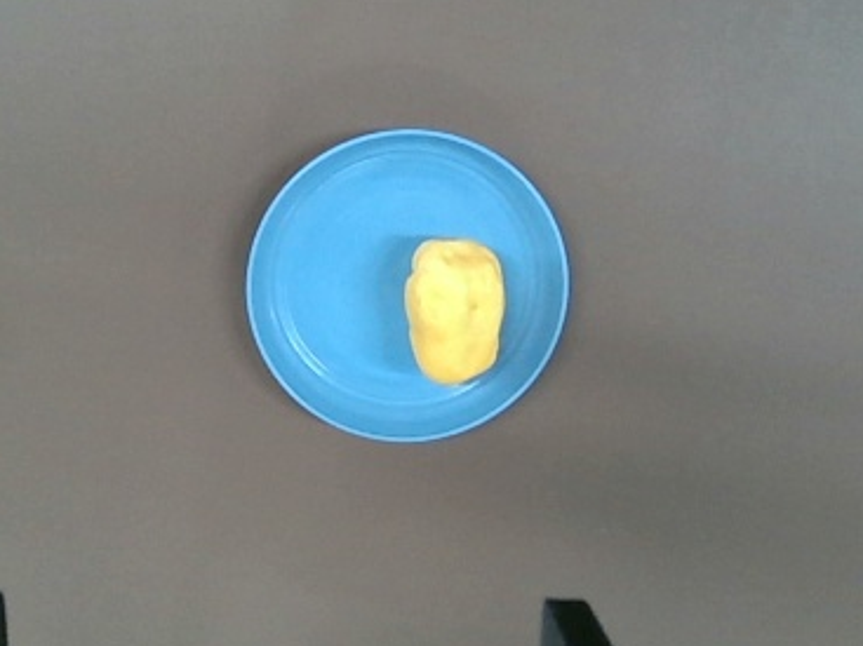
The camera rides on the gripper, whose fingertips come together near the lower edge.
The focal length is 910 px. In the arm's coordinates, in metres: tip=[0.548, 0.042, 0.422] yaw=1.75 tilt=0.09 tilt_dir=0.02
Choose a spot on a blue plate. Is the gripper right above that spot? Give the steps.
Blue plate: pixel (339, 236)
Where the gripper would land: (327, 246)
Gap right in the image ≈ 0.008 m
Gap up in the image ≈ 0.007 m
Image right, in the arm's axes = (cos(yaw), sin(yaw)) = (cos(1.75), sin(1.75)) = (-0.178, 0.984)
Image up, in the arm's axes = (-sin(yaw), cos(yaw)) = (-0.984, -0.178)
Move = gap right × image right + gap up × image up = 0.008 × (-0.178, 0.984) + 0.007 × (-0.984, -0.178) = (-0.008, 0.007) m
Target = tip + move = (0.548, 0.042) + (-0.008, 0.007) = (0.540, 0.049) m
Length of the move = √((-0.008)² + 0.007²) = 0.011 m
Lined up (within 0.02 m)? 0.011 < 0.02, so yes
